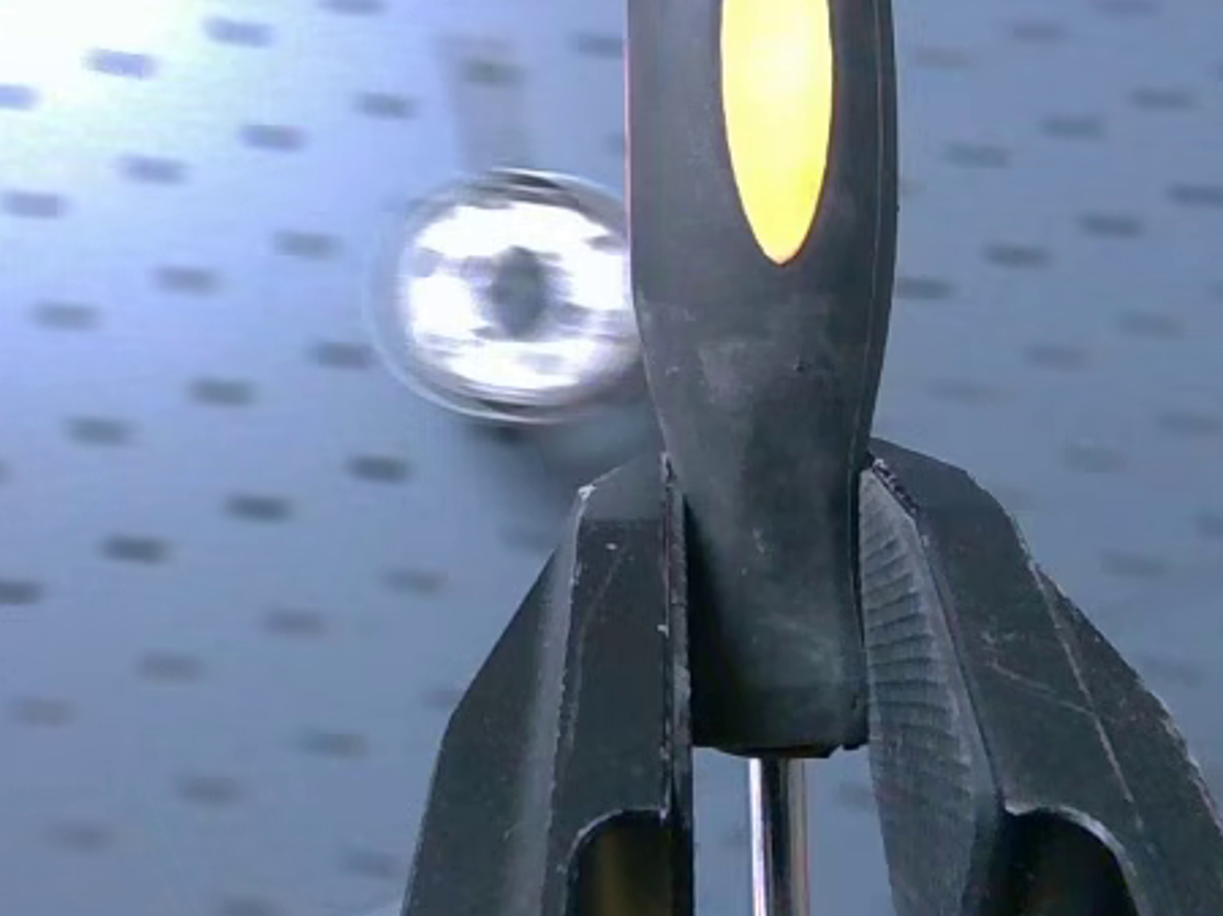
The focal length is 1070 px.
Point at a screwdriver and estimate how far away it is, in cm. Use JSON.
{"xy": [759, 66], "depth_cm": 8.9}
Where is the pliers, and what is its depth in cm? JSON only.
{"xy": [784, 591], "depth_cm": 8.8}
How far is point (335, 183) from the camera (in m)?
0.221
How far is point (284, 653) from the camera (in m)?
0.210
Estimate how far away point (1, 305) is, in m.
0.211
